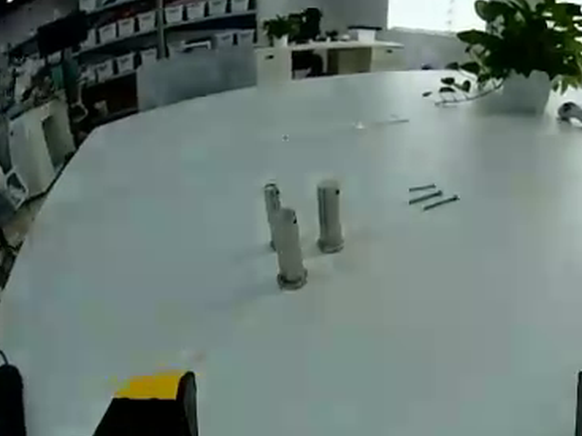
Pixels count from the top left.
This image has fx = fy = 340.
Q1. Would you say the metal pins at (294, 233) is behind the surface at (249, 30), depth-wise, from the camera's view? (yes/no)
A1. no

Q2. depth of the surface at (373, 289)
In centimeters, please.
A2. Roughly 26.2 cm from the viewpoint.

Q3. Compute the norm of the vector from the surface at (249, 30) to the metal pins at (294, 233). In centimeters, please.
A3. About 536.1 cm.

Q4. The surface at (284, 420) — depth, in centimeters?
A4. 17.8 cm, roughly.

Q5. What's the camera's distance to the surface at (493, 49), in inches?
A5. Estimated at 26.1 in.

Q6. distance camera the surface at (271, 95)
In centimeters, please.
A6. 91.7 cm.

